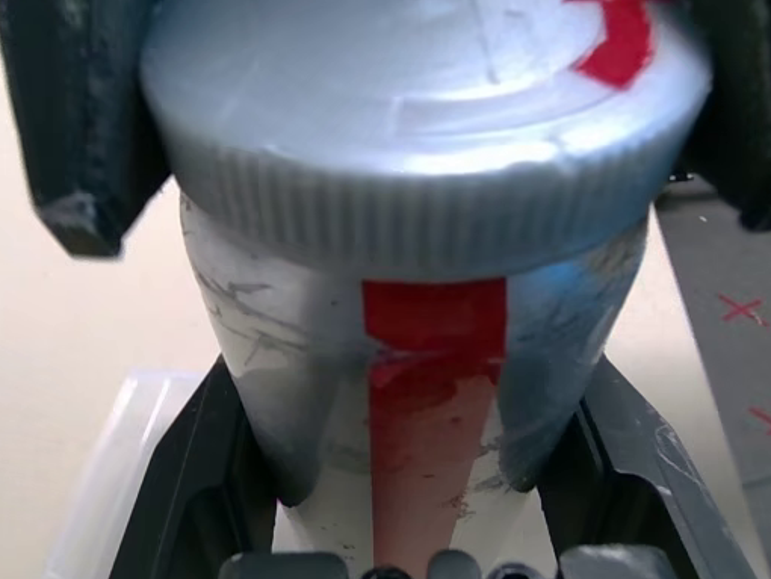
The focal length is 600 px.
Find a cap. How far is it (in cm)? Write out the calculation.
Position in the image: (407, 114)
Opposite edges: (154, 115), (696, 115)
Size in pixels = 696 - 154 = 542 px
Real size ~ 4.9 cm
Distance = focal length * real size / size in pixels = 600 * 4.9 / 542 = 5.4 cm
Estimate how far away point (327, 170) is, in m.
0.048
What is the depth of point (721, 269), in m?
1.208
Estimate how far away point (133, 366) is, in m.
0.300
